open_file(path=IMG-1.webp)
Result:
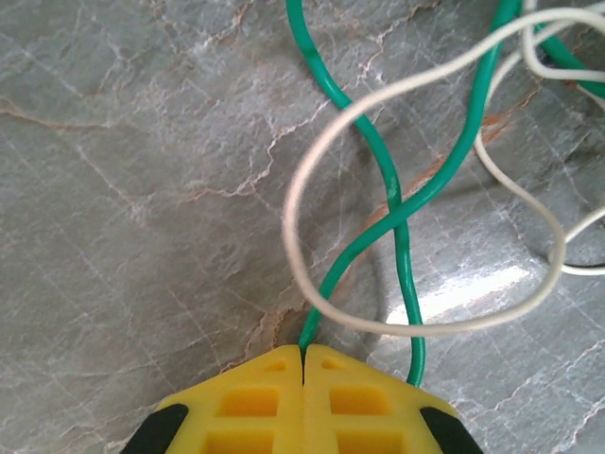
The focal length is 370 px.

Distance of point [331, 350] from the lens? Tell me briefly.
It's roughly 8.8 cm from the lens.
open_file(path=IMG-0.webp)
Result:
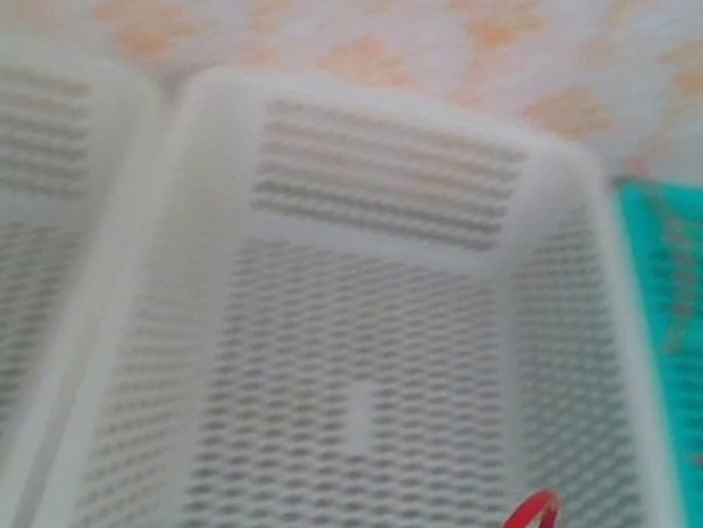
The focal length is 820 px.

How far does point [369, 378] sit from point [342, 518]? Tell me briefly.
About 9.3 cm, straight-line.
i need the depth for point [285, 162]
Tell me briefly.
It's 53.5 cm away.
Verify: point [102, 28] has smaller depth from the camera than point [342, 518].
no
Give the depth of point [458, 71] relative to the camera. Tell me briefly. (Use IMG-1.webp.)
Roughly 8.5 cm from the viewpoint.
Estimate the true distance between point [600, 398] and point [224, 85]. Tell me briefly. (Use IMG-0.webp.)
Estimated: 28.2 cm.
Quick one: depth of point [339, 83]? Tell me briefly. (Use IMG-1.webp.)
Point [339, 83] sits about 8.4 cm away.
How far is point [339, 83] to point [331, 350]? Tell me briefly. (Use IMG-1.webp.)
Looks like 6.2 cm.
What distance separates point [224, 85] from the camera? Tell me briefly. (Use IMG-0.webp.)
The camera is 49.7 cm from point [224, 85].
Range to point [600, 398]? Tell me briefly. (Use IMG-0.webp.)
I'd say 41.6 cm.
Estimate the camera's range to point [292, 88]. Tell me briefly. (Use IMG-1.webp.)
Its depth is about 8.3 cm.
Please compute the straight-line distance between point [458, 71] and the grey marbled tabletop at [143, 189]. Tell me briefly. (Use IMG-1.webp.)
approx 7.8 cm
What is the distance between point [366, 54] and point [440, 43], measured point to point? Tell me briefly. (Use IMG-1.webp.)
It's about 1.7 cm.
